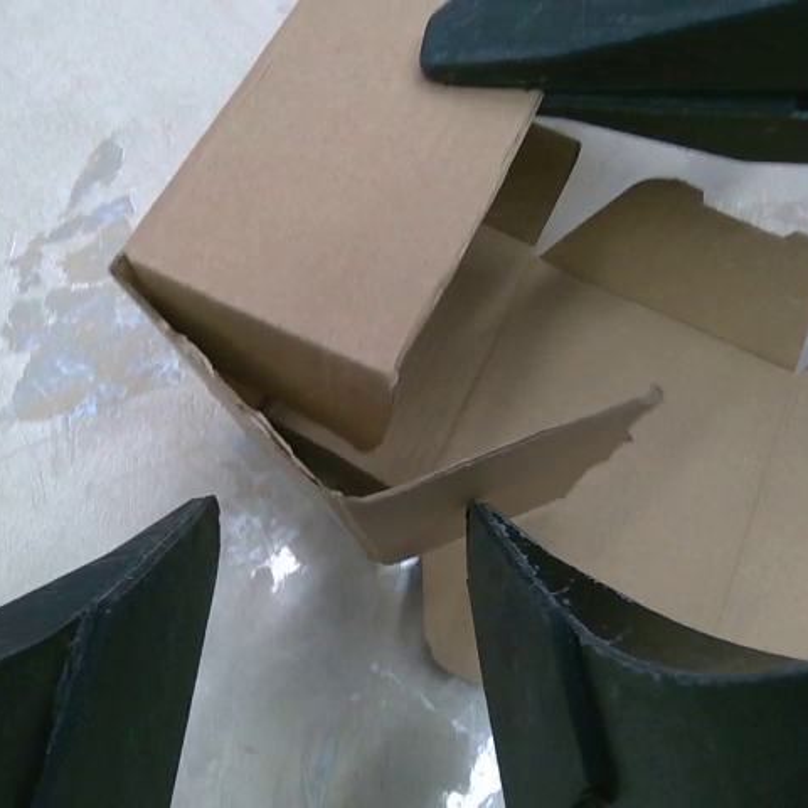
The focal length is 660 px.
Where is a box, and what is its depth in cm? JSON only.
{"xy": [335, 256], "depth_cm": 11.6}
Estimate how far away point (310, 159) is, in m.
0.124
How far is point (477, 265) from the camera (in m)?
0.241
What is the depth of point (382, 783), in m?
0.181
